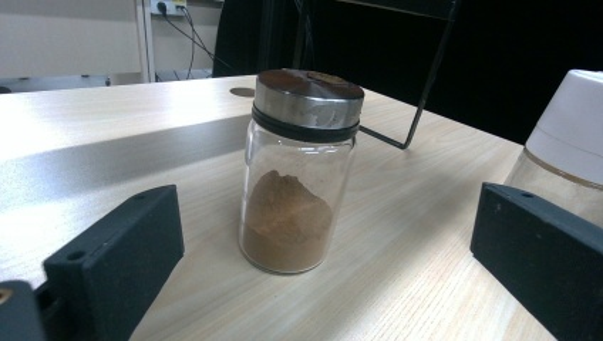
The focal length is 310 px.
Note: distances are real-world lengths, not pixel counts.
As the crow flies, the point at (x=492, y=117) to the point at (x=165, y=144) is 0.985 m.
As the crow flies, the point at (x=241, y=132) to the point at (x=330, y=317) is 0.256 m.
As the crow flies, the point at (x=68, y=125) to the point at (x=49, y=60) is 1.256 m.
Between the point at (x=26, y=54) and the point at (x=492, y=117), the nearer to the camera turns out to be the point at (x=492, y=117).
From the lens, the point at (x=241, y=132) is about 0.373 m away.
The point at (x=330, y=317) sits 0.168 m from the camera.
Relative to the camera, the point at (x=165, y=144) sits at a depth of 0.321 m.
